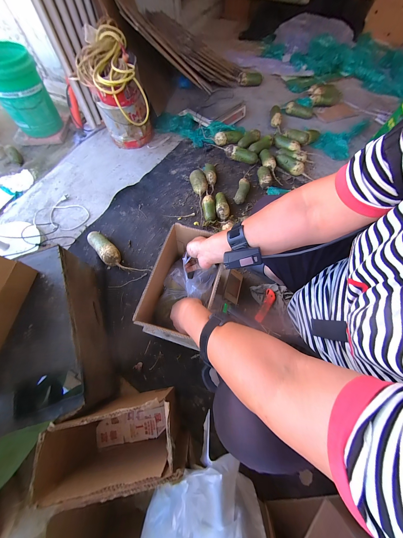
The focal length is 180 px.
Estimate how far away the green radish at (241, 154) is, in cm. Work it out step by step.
Endpoints: (224, 149), (258, 161)
True span ≈ 20.7 cm
Span in pixels = √((258 − 224)² + (161 − 149)²) = 36 px
Depth = focal length × true span ÷ span in pixels = 180 × 20.7 ÷ 36 = 103.5 cm
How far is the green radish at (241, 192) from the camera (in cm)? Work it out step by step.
Endpoints: (246, 178), (237, 204)
True span ≈ 14.9 cm
Span in pixels = √((246 − 237)² + (204 − 178)²) = 28 px
Depth = focal length × true span ÷ span in pixels = 180 × 14.9 ÷ 28 = 95.8 cm
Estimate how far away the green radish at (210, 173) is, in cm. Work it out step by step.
Endpoints: (206, 163), (214, 185)
True span ≈ 13.1 cm
Span in pixels = √((214 − 206)² + (185 − 163)²) = 23 px
Depth = focal length × true span ÷ span in pixels = 180 × 13.1 ÷ 23 = 102.5 cm
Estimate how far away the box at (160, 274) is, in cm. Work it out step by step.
Endpoints: (200, 229), (163, 339)
True span ≈ 31.2 cm
Span in pixels = √((200 − 163)² + (339 − 229)²) = 116 px
Depth = focal length × true span ÷ span in pixels = 180 × 31.2 ÷ 116 = 48.4 cm
